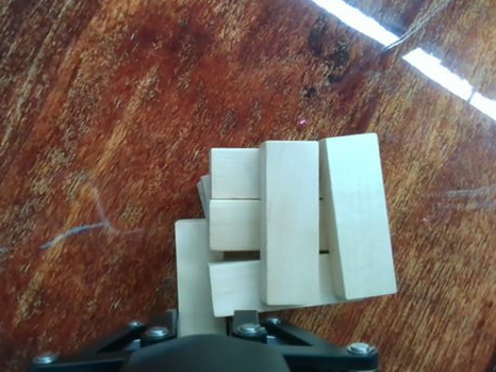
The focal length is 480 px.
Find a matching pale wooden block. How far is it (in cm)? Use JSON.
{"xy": [351, 180], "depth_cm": 22.5}
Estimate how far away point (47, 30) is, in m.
0.316
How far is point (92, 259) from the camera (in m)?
0.312
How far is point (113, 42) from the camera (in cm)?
31.9
